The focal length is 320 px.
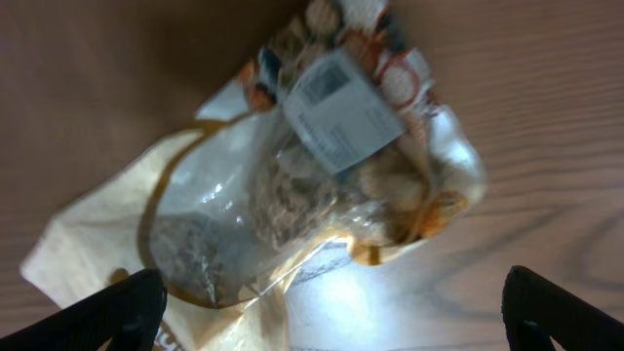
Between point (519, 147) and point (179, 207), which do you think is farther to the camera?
point (519, 147)

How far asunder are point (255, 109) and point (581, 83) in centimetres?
18.1

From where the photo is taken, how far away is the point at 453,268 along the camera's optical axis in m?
0.19

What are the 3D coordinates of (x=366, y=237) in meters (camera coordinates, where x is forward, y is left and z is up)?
(0.140, -0.023, -0.027)

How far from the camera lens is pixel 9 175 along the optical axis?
156 millimetres

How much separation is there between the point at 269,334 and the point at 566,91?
0.20m

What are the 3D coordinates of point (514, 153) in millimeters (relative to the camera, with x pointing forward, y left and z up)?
(181, -115, 13)

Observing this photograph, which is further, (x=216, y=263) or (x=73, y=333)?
(x=216, y=263)

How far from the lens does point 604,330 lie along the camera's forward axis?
60mm

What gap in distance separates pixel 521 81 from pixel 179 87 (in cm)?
18.1

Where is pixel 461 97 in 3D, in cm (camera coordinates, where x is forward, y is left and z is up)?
(17.1, -8.0, 4.2)

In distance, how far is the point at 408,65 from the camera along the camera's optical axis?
14.2cm

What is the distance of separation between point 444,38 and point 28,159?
0.22 meters

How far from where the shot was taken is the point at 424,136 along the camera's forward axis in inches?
5.59

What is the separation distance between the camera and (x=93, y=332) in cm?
6.8

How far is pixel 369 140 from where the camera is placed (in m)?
0.14

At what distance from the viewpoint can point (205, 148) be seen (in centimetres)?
15.9

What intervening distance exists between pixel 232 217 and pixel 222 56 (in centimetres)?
8.1

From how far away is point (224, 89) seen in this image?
0.16 metres

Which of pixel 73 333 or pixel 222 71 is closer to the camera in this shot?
pixel 73 333

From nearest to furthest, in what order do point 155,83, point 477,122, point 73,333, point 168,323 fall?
point 73,333
point 168,323
point 155,83
point 477,122

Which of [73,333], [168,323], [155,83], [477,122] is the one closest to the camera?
[73,333]

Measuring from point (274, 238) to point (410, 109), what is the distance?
0.273 ft
